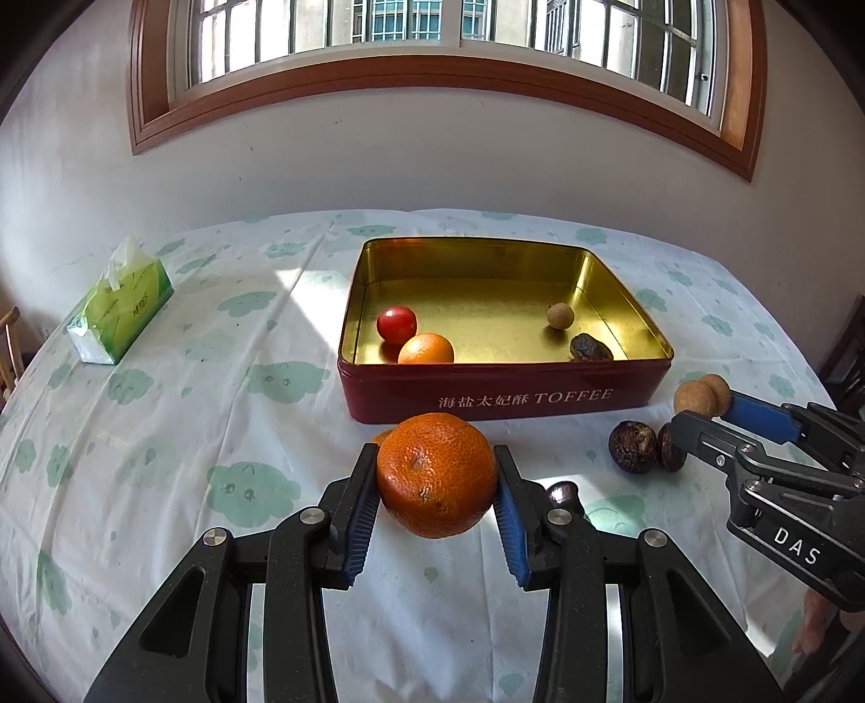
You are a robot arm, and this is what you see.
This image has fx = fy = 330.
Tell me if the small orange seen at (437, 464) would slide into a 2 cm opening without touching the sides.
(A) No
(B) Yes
A
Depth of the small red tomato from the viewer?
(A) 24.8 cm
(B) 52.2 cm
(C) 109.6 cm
A
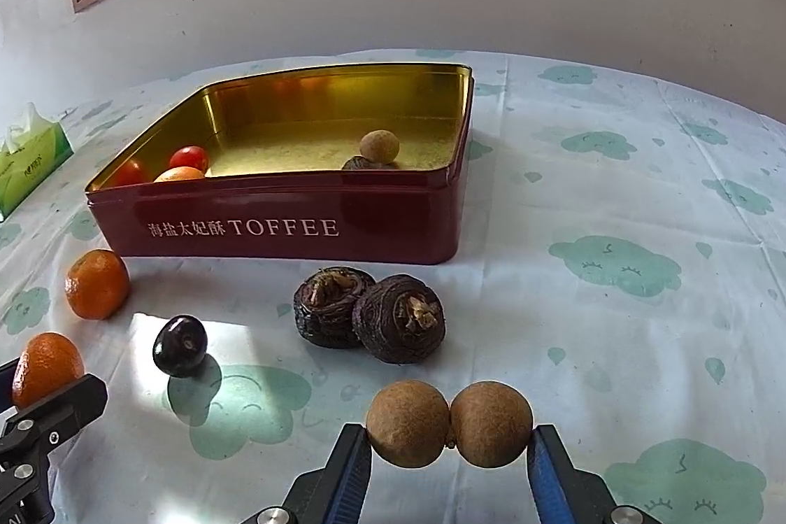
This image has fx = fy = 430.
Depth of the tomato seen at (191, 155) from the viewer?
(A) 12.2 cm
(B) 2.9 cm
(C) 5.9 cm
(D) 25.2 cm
D
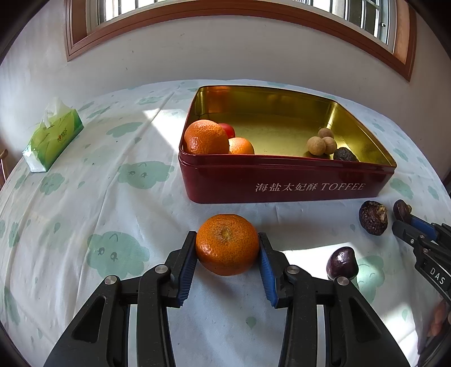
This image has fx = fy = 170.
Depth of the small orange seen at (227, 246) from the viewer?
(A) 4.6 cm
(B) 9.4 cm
B
